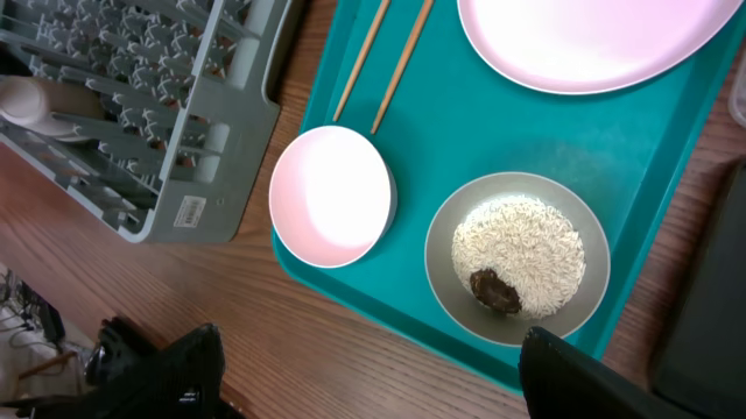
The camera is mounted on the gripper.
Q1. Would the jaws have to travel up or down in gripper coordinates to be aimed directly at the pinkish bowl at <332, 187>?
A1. Down.

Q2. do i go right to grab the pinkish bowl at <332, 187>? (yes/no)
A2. No.

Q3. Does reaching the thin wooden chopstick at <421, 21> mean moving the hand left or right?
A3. Right.

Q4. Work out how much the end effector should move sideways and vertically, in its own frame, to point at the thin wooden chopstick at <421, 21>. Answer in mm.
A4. Right: 43 millimeters, then up: 83 millimeters.

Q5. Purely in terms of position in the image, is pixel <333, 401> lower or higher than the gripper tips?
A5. Lower.

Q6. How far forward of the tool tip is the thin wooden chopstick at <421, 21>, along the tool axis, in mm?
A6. Approx. 298 millimeters.

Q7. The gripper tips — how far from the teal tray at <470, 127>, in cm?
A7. Approx. 25.7 centimeters.

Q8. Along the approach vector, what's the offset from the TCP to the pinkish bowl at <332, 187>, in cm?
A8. Approx. 26.3 centimeters.

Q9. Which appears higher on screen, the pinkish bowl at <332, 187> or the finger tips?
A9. The pinkish bowl at <332, 187>.

